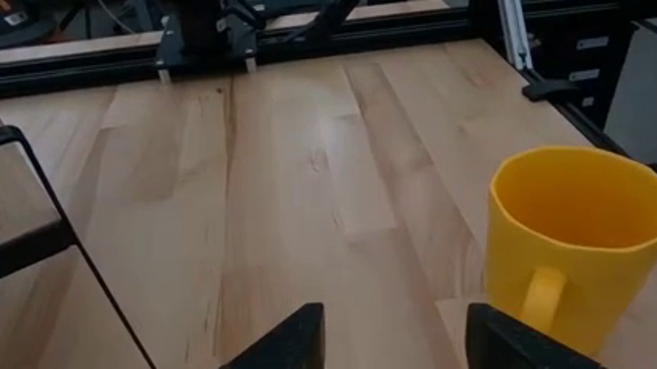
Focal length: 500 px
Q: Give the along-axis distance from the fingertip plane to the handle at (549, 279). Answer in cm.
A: 10.8 cm
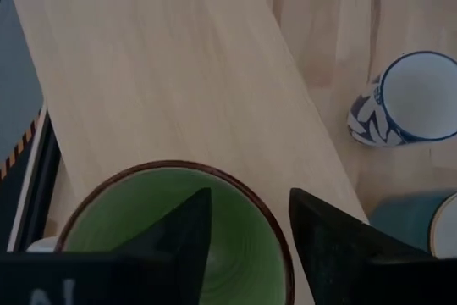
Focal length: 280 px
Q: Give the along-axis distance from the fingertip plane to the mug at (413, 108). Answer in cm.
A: 15.3 cm
